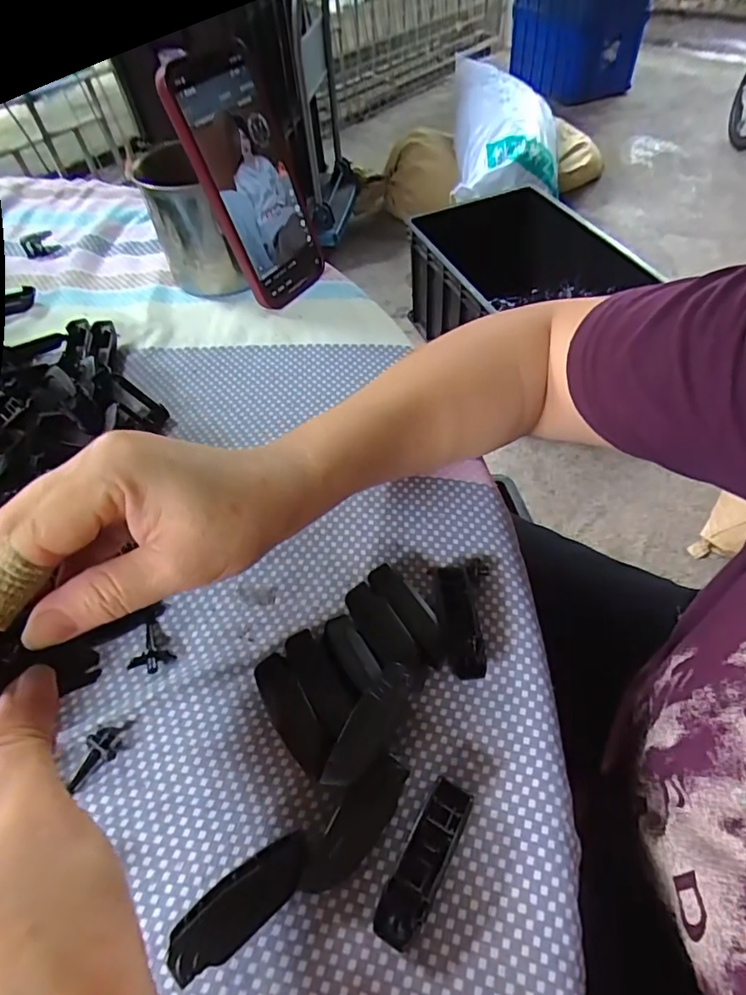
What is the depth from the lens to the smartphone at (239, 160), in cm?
38.6
